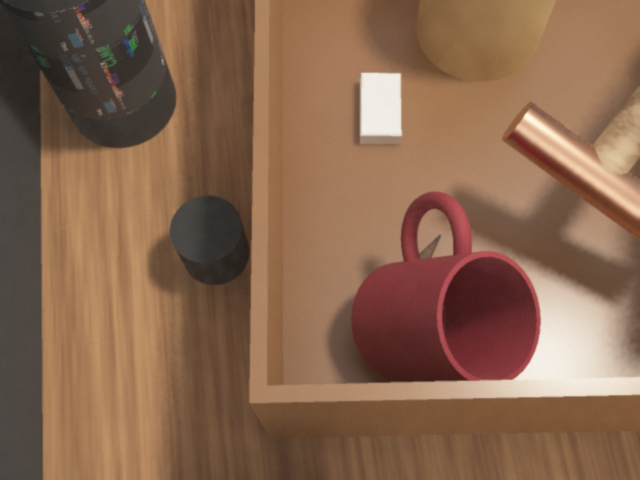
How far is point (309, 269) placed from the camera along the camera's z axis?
1.706 ft

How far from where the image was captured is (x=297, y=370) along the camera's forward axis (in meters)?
0.496

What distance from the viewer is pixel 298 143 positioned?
0.554 metres

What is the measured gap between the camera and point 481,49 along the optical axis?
1.751 ft

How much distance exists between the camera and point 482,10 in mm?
497

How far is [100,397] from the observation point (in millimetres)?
496

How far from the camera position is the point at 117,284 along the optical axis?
1.714ft

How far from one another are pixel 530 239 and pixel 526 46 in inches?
5.19

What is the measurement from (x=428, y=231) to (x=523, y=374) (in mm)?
109

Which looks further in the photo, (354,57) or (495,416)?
(354,57)

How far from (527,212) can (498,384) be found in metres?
0.188

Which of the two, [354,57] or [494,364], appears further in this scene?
[354,57]

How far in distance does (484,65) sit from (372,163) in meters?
0.102

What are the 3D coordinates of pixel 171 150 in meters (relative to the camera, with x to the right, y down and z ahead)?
(-0.103, -0.062, 0.558)

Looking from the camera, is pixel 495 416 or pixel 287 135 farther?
pixel 287 135

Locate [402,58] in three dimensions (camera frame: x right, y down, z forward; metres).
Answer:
(0.059, -0.131, 0.577)

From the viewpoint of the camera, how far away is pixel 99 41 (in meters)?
0.452
